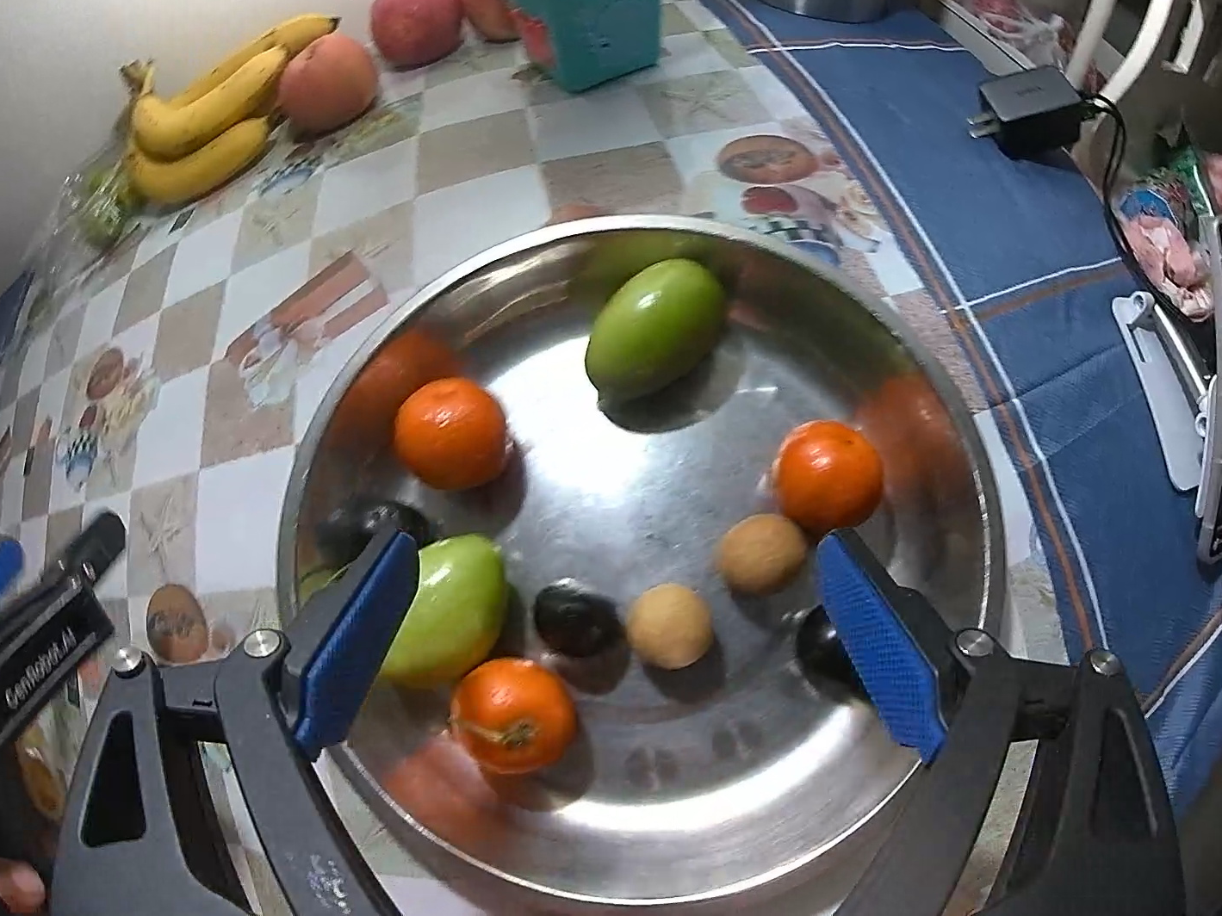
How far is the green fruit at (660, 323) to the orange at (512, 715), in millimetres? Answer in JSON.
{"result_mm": 130}

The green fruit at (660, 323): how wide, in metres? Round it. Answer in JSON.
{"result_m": 0.04}

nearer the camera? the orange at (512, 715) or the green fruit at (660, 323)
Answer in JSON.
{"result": "orange"}

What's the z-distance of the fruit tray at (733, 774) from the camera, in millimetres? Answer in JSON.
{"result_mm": 135}

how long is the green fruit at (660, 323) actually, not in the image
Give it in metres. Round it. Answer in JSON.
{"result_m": 0.05}

